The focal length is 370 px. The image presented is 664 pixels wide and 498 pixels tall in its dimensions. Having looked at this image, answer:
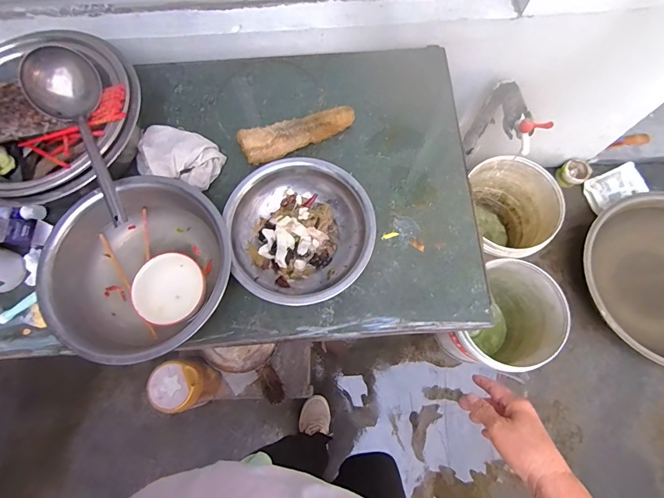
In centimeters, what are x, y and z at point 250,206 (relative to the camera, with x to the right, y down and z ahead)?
(-15.6, -8.2, 70.1)

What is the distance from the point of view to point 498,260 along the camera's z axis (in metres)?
1.066

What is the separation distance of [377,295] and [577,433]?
1.115 metres

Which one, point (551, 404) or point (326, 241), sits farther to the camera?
point (551, 404)

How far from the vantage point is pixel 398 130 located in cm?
78.7

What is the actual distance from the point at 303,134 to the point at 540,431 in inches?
24.55

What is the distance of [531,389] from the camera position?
1.322 metres

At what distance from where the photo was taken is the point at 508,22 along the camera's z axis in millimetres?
807

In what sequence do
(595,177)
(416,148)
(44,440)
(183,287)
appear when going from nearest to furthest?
1. (183,287)
2. (416,148)
3. (44,440)
4. (595,177)

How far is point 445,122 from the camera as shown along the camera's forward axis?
0.793m

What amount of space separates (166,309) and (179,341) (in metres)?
0.107

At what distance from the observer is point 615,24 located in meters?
0.843

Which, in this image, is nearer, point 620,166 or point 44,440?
point 44,440

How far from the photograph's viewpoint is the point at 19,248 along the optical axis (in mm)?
717

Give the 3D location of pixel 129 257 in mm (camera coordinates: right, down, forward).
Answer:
(-402, 17, 723)

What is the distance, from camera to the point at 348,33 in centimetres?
80.9

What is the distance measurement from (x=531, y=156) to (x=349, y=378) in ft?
3.584

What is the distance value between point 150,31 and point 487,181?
3.457 ft

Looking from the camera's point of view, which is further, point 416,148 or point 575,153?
point 575,153

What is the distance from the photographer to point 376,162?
0.771 metres

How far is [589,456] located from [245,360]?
1212mm

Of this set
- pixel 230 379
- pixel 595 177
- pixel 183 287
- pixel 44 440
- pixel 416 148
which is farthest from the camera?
pixel 595 177

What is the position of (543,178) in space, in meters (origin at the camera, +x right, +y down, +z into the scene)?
(0.651, -0.216, 1.124)
